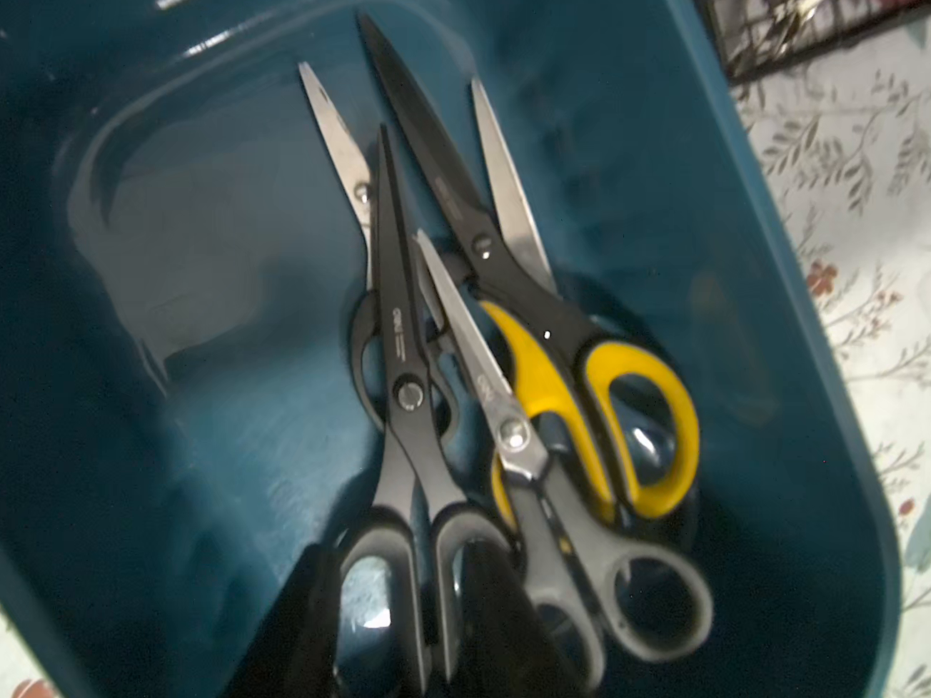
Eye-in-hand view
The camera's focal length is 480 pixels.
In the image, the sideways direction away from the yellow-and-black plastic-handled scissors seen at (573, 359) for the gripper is left.
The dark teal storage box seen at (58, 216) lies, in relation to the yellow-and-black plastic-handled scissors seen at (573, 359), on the left side of it in the image.
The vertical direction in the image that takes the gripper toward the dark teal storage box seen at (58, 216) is up.
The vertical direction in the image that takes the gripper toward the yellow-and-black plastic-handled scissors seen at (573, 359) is up.
